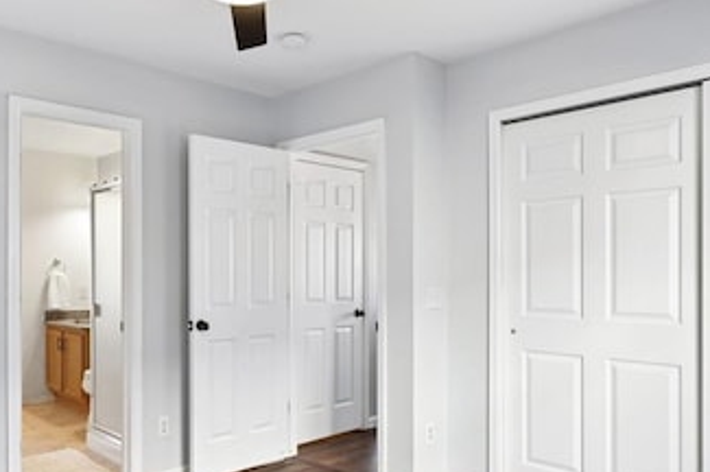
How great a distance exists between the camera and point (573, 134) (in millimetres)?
3364

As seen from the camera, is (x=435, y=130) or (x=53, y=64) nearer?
(x=53, y=64)

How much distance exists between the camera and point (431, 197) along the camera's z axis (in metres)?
3.63

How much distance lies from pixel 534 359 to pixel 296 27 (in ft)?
7.17

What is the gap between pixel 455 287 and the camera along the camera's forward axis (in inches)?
144

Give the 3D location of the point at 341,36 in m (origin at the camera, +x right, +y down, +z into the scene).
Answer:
(-0.10, -1.05, 3.26)

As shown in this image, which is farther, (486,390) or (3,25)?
(486,390)

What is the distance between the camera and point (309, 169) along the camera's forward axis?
455 cm

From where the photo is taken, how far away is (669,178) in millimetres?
3092

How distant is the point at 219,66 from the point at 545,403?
2670 millimetres

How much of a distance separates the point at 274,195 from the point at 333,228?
842mm

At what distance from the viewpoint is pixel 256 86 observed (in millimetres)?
4012

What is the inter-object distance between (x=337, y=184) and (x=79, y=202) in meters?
3.00

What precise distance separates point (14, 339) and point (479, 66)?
2974mm

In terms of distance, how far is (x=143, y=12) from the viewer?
9.11ft

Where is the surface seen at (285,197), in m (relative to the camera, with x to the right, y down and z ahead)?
(-0.51, -0.26, 4.07)

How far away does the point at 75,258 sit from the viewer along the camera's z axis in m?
5.90

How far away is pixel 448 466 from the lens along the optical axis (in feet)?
11.9

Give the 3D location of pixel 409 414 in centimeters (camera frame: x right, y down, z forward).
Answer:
(28, 102, 345)

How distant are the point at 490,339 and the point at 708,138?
1.39 metres

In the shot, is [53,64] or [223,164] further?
[223,164]
